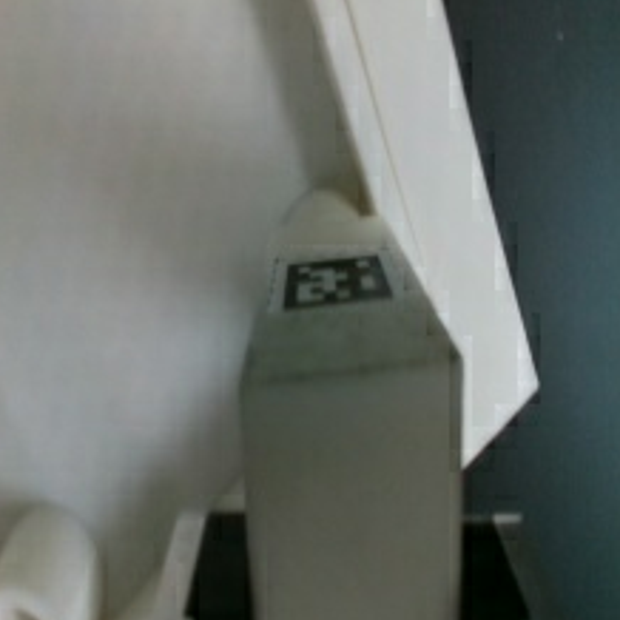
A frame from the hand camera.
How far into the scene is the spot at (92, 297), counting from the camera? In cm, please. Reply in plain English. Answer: The spot at (92, 297) appears at a camera distance of 14.8 cm.
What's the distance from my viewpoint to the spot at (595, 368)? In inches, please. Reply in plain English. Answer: The spot at (595, 368) has a depth from the camera of 6.5 in.
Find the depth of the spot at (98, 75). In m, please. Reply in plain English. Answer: The distance from the camera to the spot at (98, 75) is 0.136 m.
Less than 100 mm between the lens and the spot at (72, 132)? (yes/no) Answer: No.
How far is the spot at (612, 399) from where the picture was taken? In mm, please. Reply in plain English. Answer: The depth of the spot at (612, 399) is 168 mm.
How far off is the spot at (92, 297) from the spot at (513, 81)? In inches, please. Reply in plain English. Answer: Straight-line distance, the spot at (513, 81) to the spot at (92, 297): 5.6 in.
